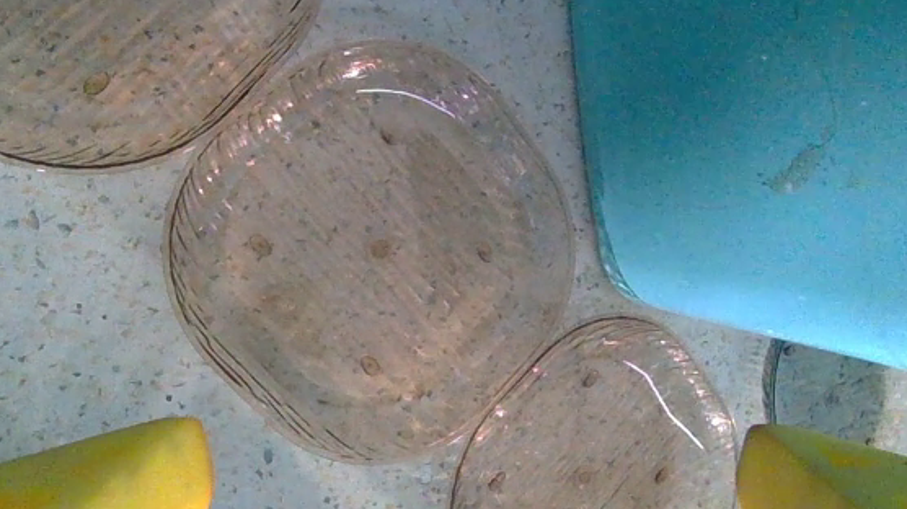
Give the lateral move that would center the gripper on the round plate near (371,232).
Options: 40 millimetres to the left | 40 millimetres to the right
40 millimetres to the left
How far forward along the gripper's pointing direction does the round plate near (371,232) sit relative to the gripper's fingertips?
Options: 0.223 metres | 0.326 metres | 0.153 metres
0.153 metres
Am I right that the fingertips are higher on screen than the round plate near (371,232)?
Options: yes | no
no
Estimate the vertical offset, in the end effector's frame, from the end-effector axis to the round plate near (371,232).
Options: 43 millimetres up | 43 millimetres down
43 millimetres down
